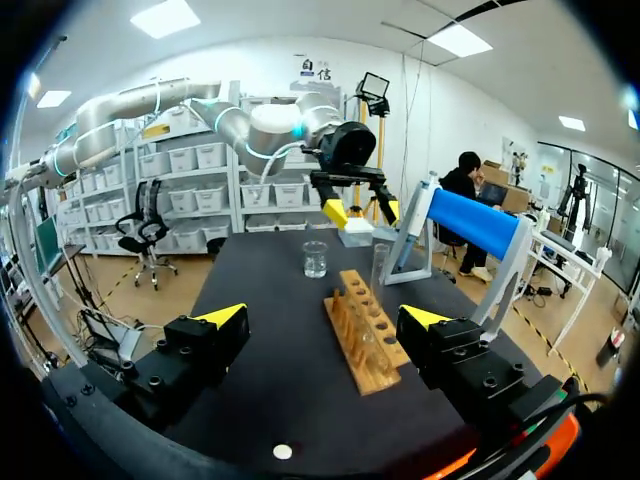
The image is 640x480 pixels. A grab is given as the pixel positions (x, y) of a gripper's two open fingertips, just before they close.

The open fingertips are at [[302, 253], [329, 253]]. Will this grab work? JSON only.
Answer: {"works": true}

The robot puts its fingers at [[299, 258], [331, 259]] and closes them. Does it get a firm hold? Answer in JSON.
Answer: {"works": true}

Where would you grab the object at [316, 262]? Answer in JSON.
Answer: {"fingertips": [[299, 257], [330, 257]]}

